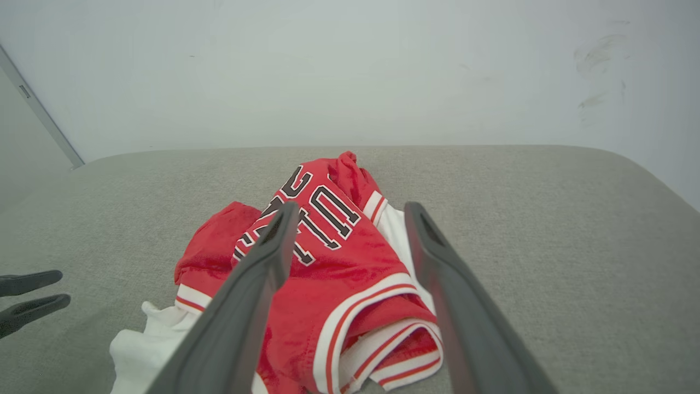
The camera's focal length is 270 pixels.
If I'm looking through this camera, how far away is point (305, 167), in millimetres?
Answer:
Roughly 331 mm.
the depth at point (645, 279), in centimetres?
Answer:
About 22.5 cm from the camera.
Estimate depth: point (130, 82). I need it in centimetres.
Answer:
About 68.2 cm.
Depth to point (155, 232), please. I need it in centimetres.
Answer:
Somewhere near 33.5 cm.
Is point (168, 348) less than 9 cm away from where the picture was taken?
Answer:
no
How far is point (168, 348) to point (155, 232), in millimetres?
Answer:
Looks like 183 mm.
